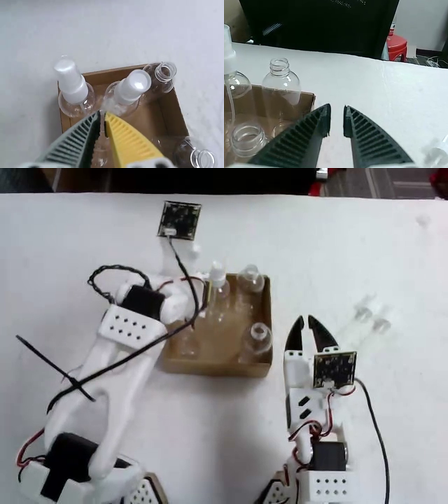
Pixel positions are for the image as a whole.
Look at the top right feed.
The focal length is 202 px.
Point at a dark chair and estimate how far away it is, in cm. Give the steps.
Pixel: (329, 11)
Edge pixels: (245, 14), (394, 14)
Size in the image = 394 - 245 = 149 px
True size ≈ 45.2 cm
Distance = focal length * true size / size in the image = 202 * 45.2 / 149 = 61.3 cm
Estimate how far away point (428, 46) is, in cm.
239.7
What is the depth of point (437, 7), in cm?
211.7
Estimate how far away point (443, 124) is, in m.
0.340
